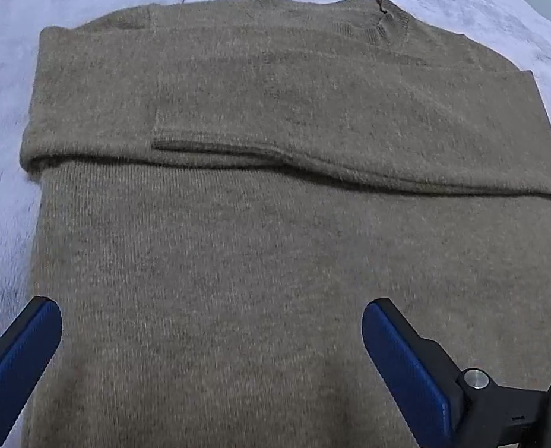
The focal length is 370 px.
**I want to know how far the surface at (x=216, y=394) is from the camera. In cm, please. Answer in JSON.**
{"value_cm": 13.5}

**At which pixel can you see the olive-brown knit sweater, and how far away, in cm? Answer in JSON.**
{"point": [267, 252], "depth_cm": 17.1}

